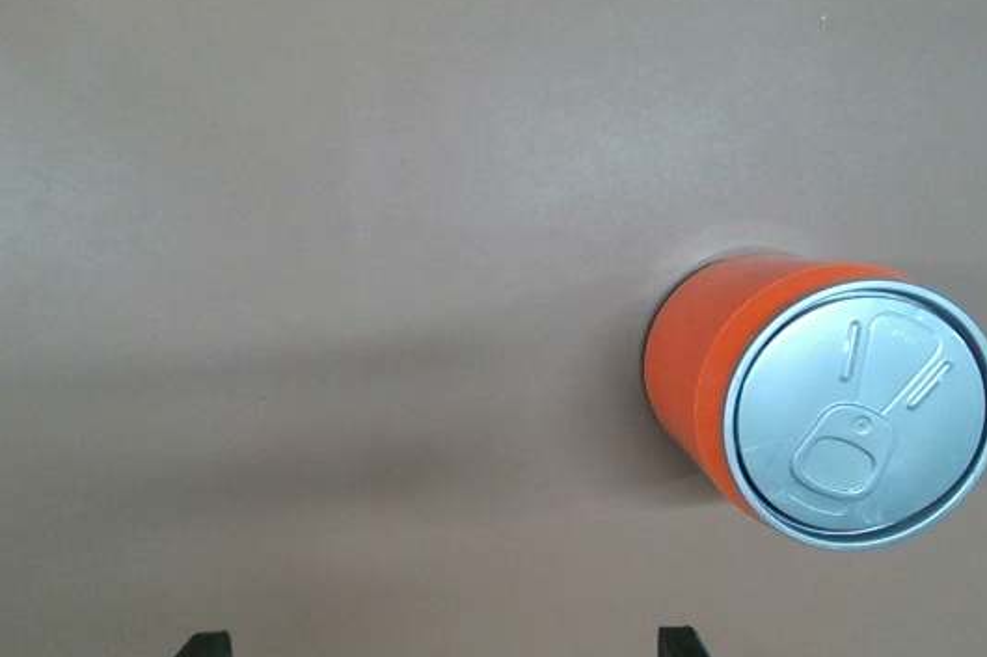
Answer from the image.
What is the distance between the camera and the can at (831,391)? I'd say 42.2 centimeters.
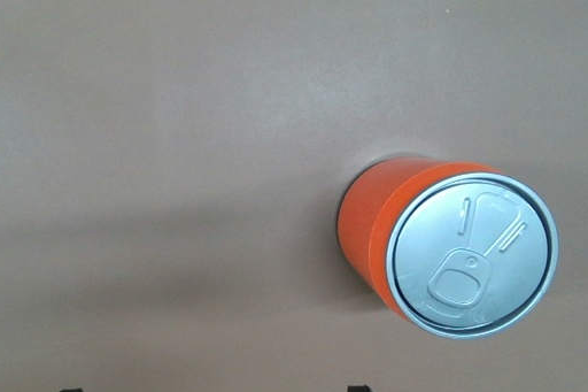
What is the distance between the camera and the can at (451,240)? I'd say 42.3 centimeters.
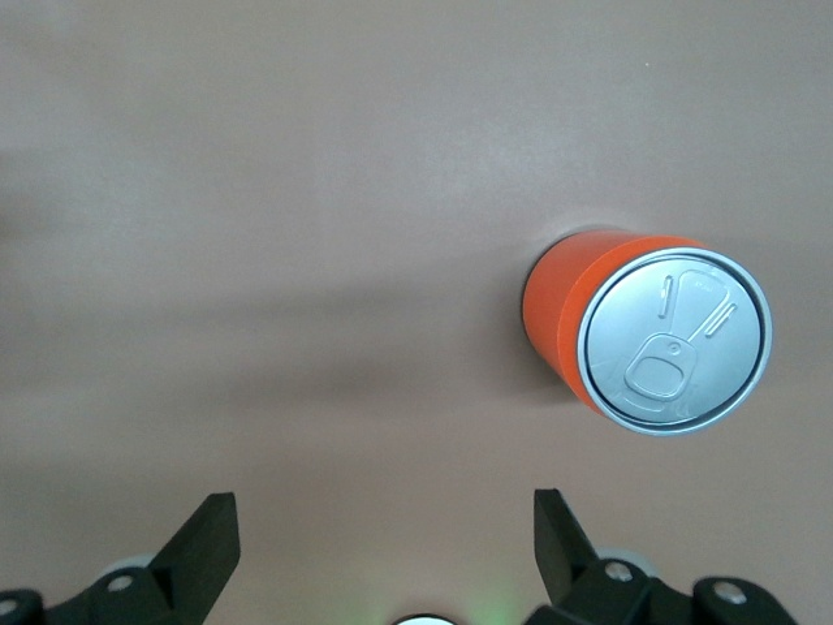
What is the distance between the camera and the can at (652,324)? I'd say 42.3 centimeters.
